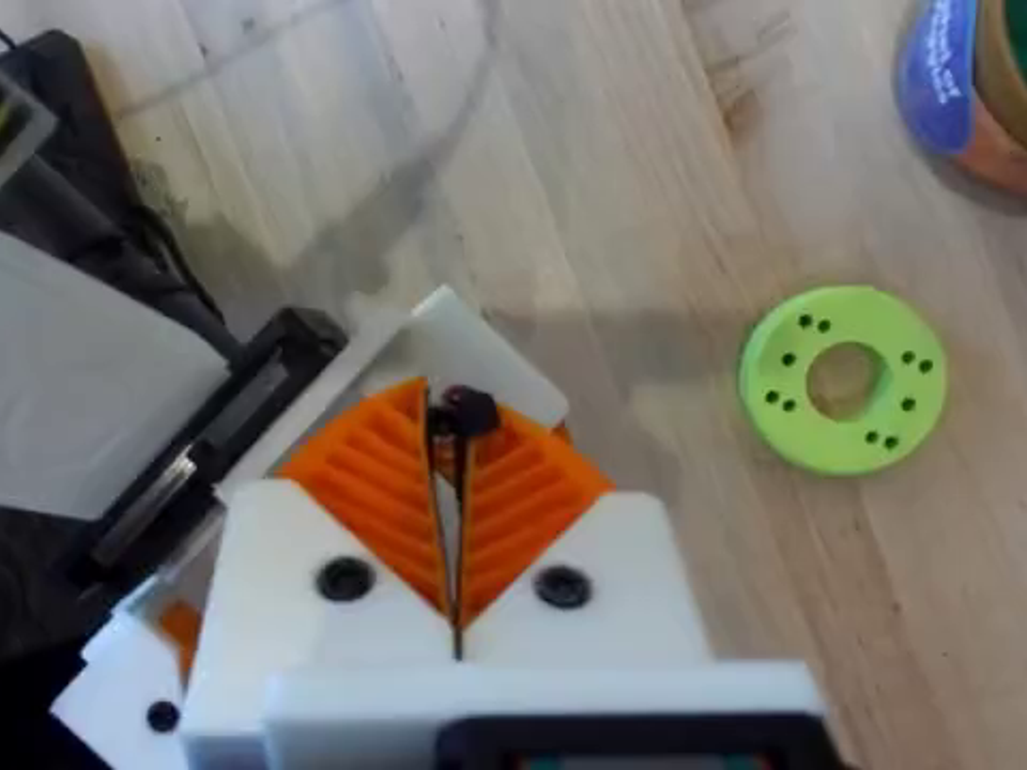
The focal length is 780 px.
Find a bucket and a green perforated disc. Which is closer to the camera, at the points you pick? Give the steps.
Bucket: pixel (995, 97), depth ~ 28.6 cm
Green perforated disc: pixel (841, 379), depth ~ 37.8 cm
Depths: 28.6 < 37.8
Closer: bucket
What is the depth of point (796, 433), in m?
0.36
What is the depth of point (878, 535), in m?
0.38
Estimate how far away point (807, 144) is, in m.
0.37
